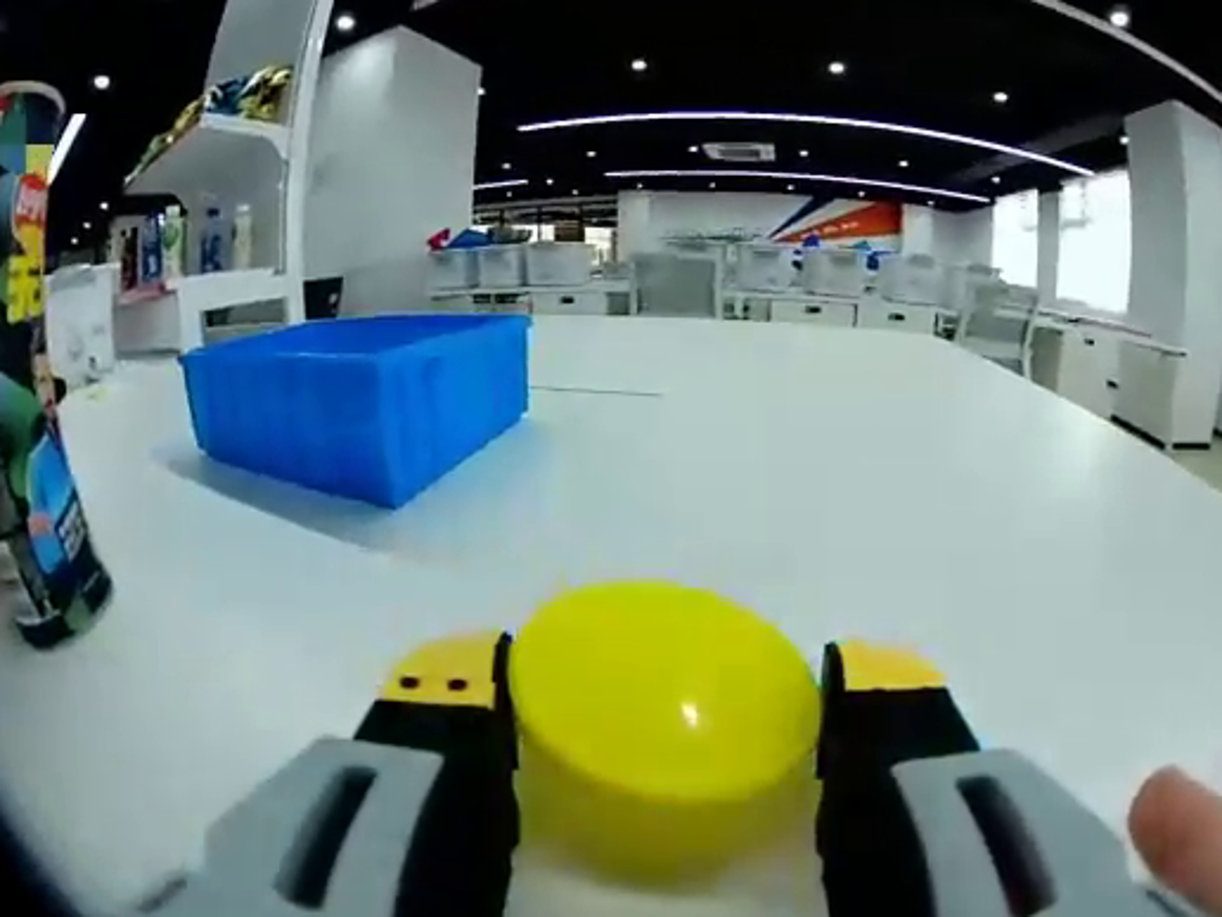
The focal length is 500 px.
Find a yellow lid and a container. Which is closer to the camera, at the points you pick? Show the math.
Yellow lid: pixel (657, 688), depth ≈ 8.3 cm
Container: pixel (552, 261), depth ≈ 256.3 cm
Compare the depths: 8.3 < 256.3
Answer: yellow lid
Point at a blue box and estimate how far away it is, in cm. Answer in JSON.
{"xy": [351, 408], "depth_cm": 19.9}
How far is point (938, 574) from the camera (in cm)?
17.0
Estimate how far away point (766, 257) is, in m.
2.266
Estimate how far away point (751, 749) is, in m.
0.071
